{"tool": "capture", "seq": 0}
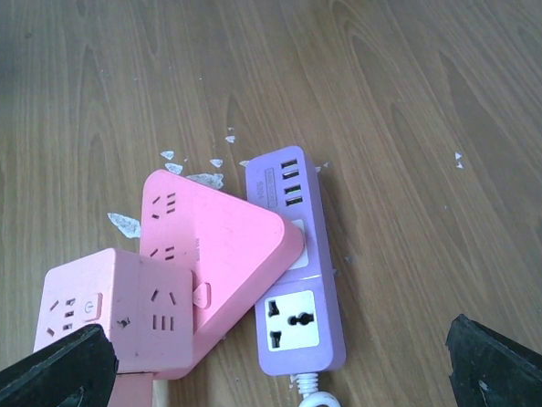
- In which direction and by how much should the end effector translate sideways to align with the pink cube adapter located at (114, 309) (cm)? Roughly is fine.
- Something like 8 cm to the left.
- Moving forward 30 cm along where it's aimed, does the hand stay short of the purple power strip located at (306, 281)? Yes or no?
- no
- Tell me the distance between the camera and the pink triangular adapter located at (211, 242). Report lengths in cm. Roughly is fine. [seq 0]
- The camera is 23 cm from the pink triangular adapter located at (211, 242).
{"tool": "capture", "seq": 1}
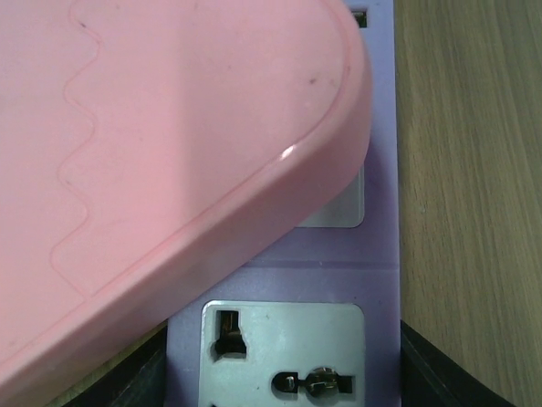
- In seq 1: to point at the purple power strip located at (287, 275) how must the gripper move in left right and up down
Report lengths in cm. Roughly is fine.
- I'd say 0 cm to the right and 3 cm up.
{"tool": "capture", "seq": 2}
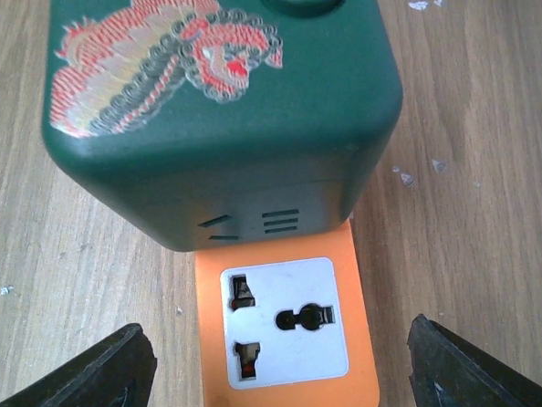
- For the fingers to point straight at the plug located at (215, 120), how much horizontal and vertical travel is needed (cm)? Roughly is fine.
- I'd say 1 cm to the left and 6 cm up.
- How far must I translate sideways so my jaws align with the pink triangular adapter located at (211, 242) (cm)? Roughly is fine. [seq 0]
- 4 cm to the left, roughly.
